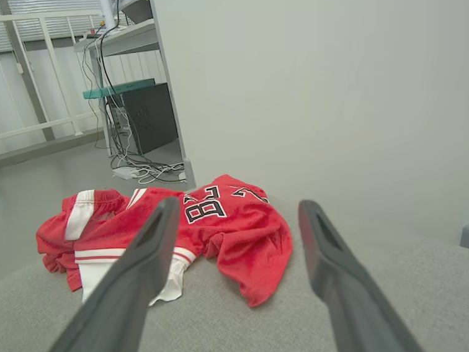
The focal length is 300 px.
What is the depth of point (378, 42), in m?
0.595
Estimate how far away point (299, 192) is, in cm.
88.4
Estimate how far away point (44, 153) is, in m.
2.690
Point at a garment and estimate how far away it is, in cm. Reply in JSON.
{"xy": [254, 254], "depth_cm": 34.5}
